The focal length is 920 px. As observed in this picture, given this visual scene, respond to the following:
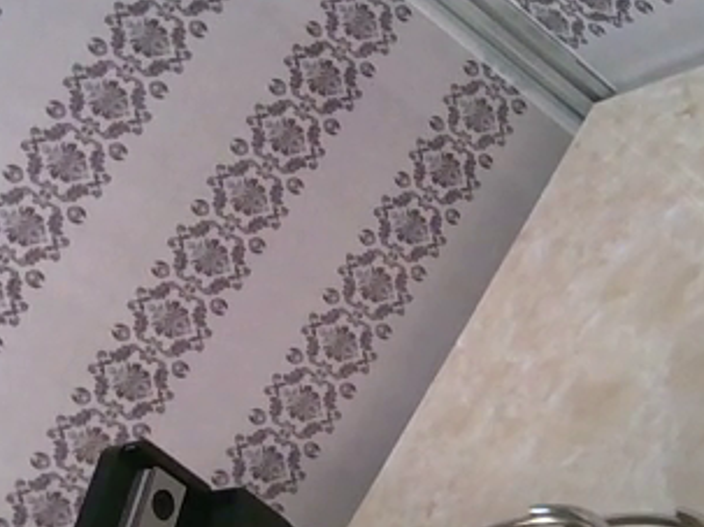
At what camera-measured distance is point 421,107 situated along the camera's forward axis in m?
0.819

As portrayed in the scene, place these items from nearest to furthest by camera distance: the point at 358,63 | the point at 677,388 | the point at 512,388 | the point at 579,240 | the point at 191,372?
1. the point at 677,388
2. the point at 512,388
3. the point at 579,240
4. the point at 191,372
5. the point at 358,63

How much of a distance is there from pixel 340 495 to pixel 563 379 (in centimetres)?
26.7

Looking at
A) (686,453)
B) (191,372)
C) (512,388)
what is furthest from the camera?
(191,372)

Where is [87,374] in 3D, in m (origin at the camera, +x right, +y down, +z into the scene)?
(-0.211, 0.088, 0.711)

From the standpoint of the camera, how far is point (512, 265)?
2.476 feet

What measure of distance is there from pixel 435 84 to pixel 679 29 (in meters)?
0.201

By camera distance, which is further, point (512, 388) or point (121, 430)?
point (121, 430)

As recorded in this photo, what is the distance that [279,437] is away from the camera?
2.494ft

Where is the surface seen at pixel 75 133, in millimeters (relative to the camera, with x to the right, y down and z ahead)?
(-217, -101, 718)

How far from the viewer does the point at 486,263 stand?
0.825 metres

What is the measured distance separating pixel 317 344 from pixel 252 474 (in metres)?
0.123

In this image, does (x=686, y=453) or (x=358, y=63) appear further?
(x=358, y=63)

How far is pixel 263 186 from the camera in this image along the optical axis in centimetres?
76.8

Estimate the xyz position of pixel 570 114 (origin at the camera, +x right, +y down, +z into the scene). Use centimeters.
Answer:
(19.5, -13.1, 85.3)

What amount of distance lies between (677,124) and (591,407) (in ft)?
0.776

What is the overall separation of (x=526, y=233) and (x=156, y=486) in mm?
632

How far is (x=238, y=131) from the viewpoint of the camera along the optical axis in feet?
2.503

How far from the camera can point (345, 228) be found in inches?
31.14

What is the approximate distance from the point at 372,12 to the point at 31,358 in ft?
1.332

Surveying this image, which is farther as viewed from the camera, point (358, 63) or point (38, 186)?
point (358, 63)

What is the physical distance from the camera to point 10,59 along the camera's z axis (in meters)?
0.704

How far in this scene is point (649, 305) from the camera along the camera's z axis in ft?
1.835
